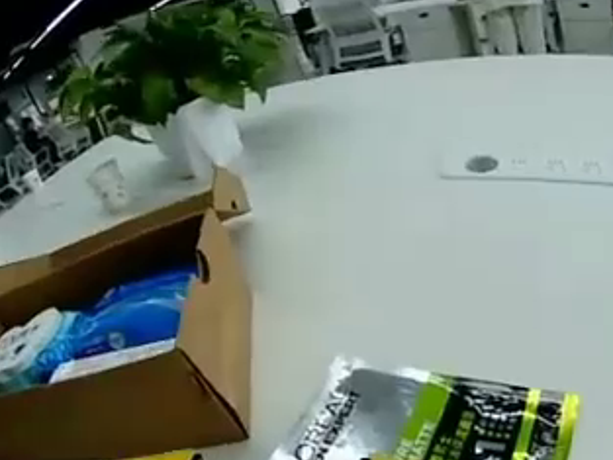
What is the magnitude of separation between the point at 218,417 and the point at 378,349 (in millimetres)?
114

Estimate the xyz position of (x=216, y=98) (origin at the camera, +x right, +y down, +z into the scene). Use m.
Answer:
(-0.129, -0.194, 0.575)

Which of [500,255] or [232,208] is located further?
[232,208]

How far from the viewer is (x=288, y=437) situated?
22.4 cm

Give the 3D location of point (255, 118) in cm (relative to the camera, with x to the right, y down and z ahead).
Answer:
(-11.5, -26.1, 93.5)

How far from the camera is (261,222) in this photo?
0.47 m

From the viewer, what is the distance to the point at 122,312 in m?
0.28

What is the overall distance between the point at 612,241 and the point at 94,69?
0.72 m

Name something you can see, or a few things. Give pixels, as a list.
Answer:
- green packet (425, 459)

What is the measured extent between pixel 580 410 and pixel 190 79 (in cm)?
58.2

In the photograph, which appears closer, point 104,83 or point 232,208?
point 232,208

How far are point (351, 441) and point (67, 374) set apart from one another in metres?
0.19

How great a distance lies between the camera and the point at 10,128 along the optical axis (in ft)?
15.67

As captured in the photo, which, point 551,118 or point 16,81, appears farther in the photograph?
point 16,81

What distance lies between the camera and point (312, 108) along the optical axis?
0.84m

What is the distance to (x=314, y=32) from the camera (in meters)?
3.23

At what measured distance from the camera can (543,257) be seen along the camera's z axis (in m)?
0.28

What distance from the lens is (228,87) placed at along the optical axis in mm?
603
